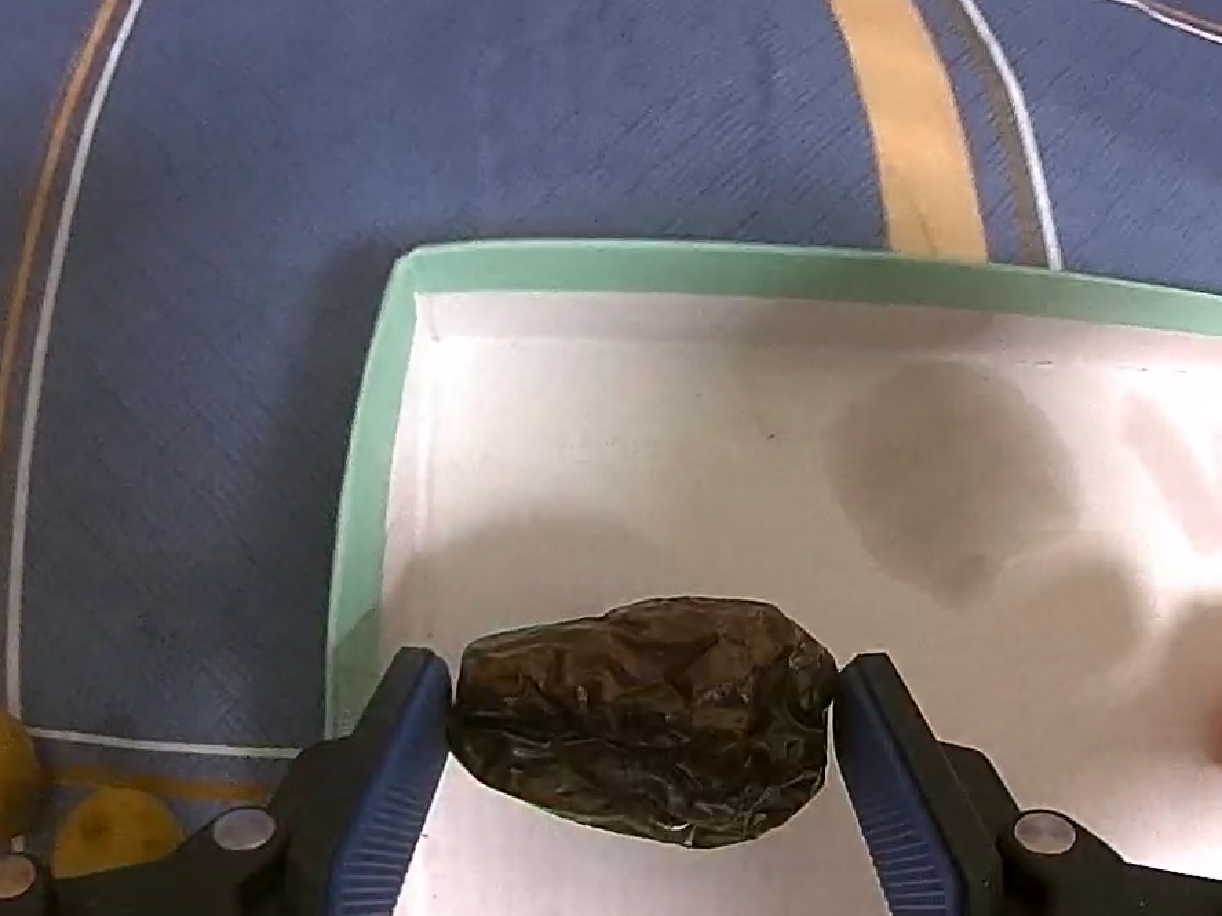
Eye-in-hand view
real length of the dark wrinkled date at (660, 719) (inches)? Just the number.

2.0

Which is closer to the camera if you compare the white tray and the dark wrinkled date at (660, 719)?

dark wrinkled date

